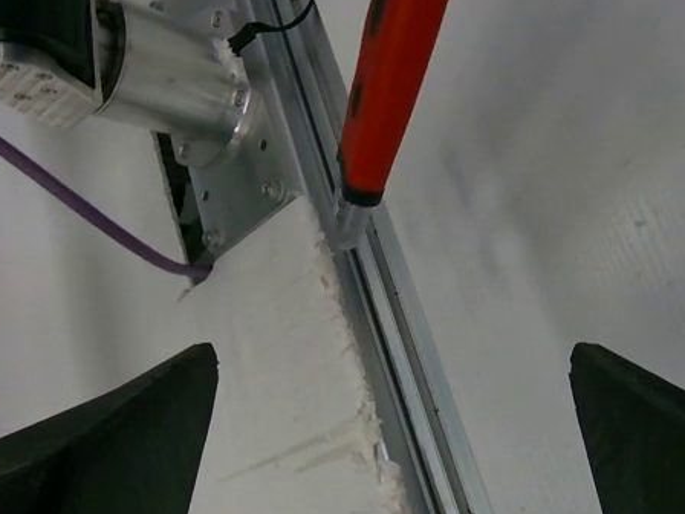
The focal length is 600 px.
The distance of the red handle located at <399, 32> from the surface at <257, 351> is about 229mm.
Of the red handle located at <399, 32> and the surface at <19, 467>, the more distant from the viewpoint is the red handle located at <399, 32>.
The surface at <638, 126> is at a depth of 216mm.
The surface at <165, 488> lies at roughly 120mm from the camera.
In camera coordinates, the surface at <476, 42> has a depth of 268mm.
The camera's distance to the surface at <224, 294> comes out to 377mm.
